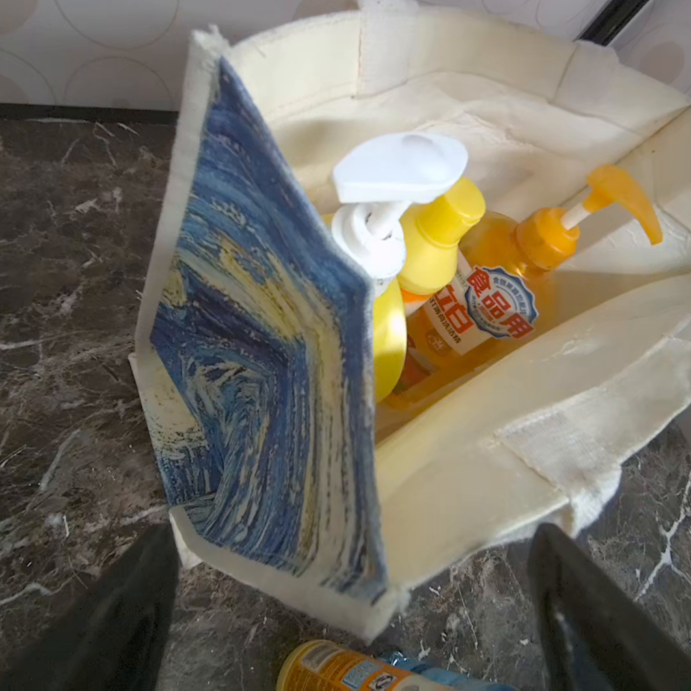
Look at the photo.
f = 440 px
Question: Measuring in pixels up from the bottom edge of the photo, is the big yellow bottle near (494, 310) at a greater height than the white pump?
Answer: No

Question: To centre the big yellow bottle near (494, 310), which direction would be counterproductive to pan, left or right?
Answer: Left

